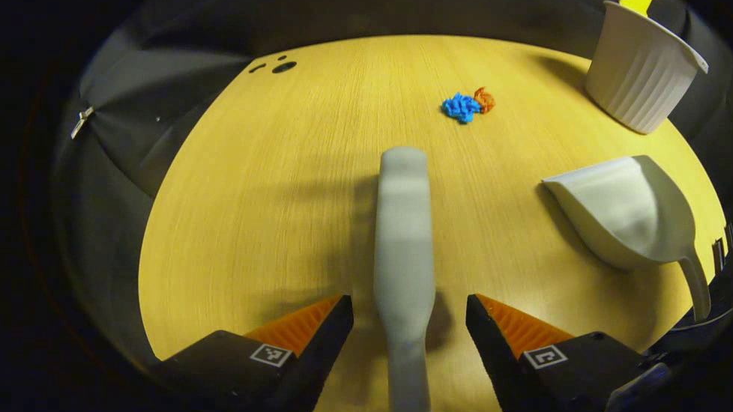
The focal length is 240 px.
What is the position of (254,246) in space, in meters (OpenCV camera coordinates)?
(-0.114, 0.046, 0.220)

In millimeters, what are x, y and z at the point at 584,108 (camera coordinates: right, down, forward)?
(358, -184, 244)

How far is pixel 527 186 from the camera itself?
20.4 centimetres

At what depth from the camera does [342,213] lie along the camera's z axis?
22.1 cm

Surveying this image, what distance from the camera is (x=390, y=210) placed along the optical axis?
147 millimetres

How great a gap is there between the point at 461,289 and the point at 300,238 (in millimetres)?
150

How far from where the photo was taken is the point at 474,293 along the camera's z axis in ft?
0.56

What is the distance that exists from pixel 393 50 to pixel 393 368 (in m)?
0.53

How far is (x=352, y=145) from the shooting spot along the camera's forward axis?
26.0 centimetres

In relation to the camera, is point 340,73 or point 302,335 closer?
point 302,335

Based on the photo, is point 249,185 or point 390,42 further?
point 390,42

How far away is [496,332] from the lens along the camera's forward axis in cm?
8.7

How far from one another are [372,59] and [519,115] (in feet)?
0.93

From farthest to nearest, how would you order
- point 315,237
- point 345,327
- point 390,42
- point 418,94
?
1. point 390,42
2. point 418,94
3. point 315,237
4. point 345,327

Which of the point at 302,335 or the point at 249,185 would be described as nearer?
the point at 302,335

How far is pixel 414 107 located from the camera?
279 millimetres

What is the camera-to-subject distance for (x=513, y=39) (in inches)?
14.33

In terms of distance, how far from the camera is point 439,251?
191mm

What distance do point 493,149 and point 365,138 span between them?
147 millimetres

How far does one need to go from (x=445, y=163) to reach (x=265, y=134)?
0.786 ft

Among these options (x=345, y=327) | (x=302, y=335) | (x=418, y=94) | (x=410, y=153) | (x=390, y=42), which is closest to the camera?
(x=302, y=335)

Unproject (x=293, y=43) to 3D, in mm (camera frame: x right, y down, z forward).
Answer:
(-203, -438, 441)

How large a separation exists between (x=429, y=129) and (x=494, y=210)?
12.9cm
